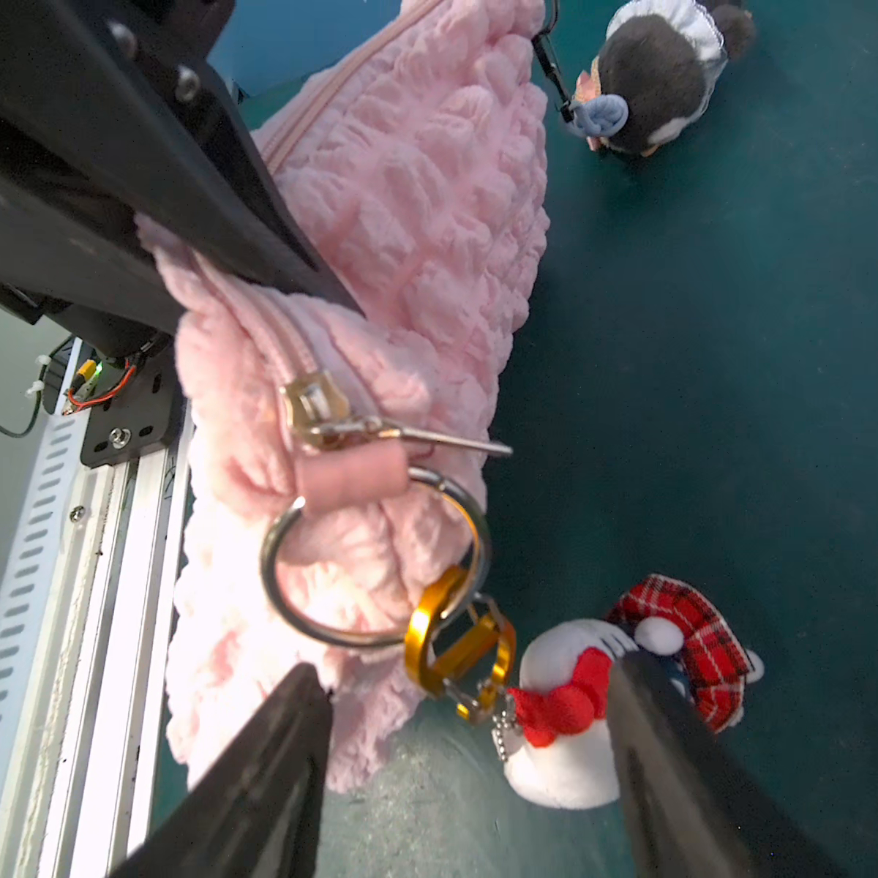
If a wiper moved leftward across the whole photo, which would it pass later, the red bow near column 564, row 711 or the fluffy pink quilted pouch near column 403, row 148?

the fluffy pink quilted pouch

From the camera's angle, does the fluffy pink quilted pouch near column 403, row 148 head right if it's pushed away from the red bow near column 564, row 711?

no

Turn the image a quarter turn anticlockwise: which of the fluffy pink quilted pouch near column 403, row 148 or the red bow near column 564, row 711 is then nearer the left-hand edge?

the fluffy pink quilted pouch

